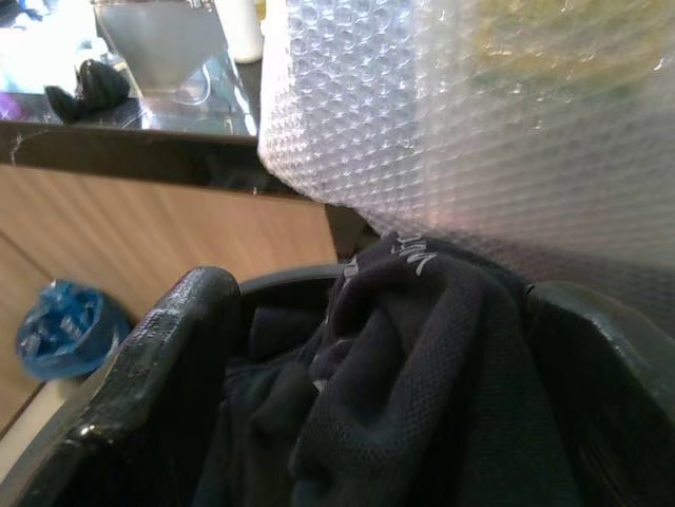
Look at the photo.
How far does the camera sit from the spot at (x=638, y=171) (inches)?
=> 7.2 inches
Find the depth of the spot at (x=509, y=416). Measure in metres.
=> 0.079 metres
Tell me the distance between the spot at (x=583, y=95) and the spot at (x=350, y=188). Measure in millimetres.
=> 127 millimetres
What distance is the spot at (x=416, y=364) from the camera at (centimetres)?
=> 8.1 centimetres
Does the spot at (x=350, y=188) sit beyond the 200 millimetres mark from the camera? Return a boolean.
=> true
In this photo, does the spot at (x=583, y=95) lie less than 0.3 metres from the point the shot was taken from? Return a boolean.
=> true
